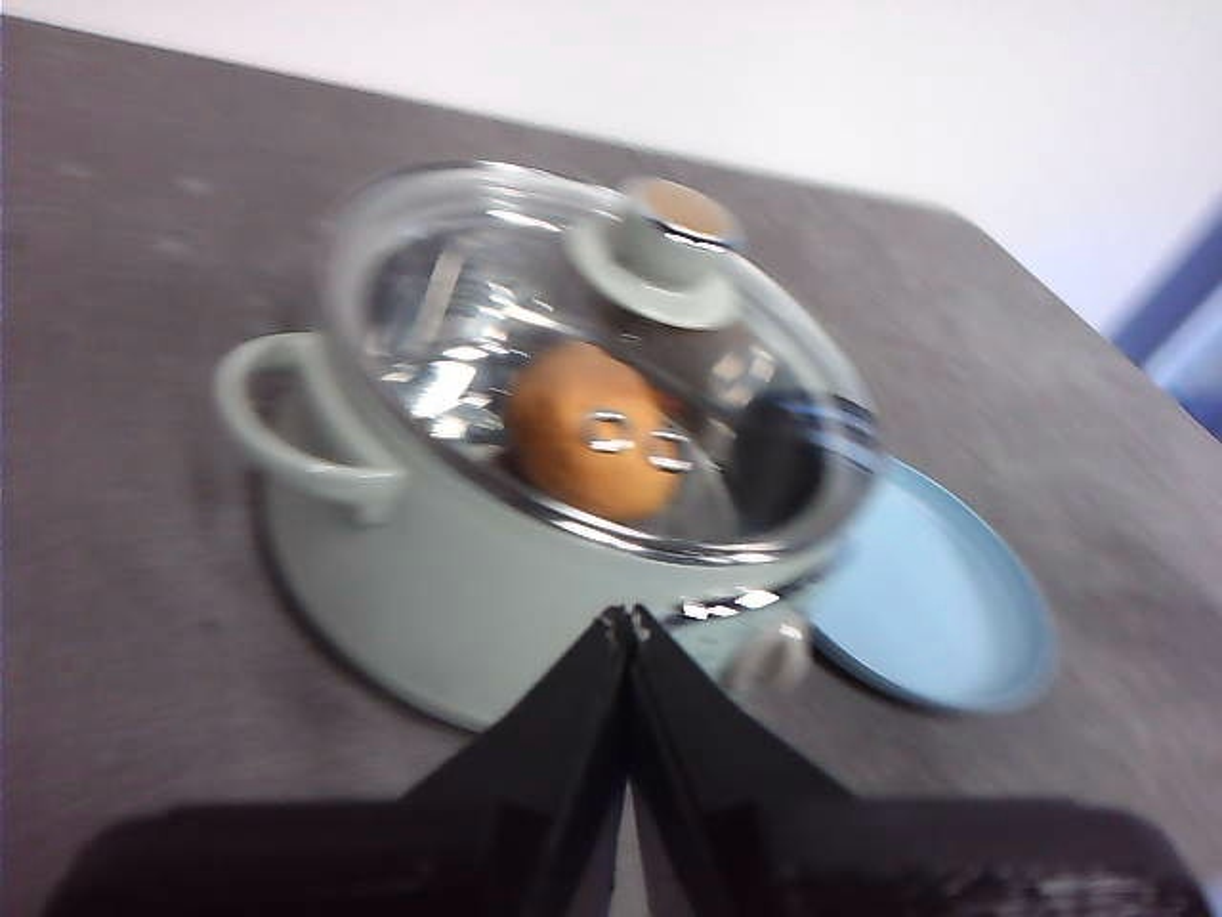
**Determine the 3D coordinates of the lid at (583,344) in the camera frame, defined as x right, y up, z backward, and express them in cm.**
(-2.0, 5.5, -41.2)

